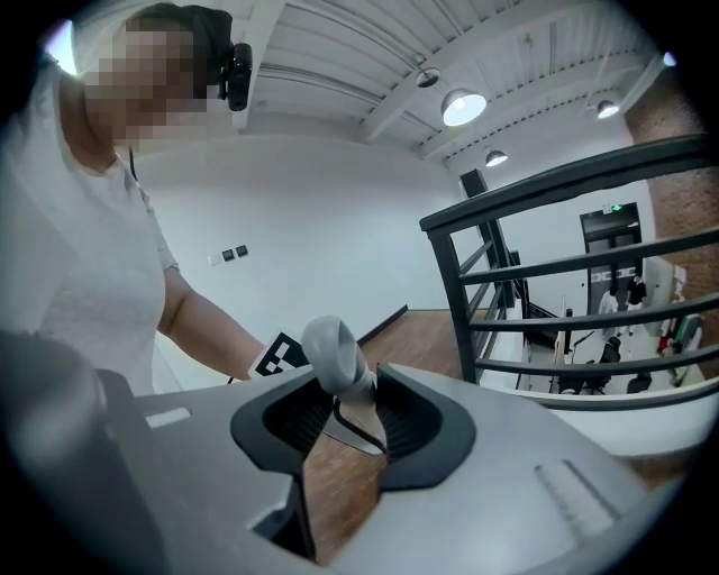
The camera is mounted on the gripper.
1. is the spot at (x=314, y=193) nearer to camera compared to the spot at (x=218, y=235)
(Y/N)
N.
2. depth of the spot at (x=282, y=245)
[meters] A rough figure will do.
Approximately 1.5 meters.
3. hey which is further back, the spot at (x=493, y=227) or the spot at (x=315, y=195)
The spot at (x=315, y=195).
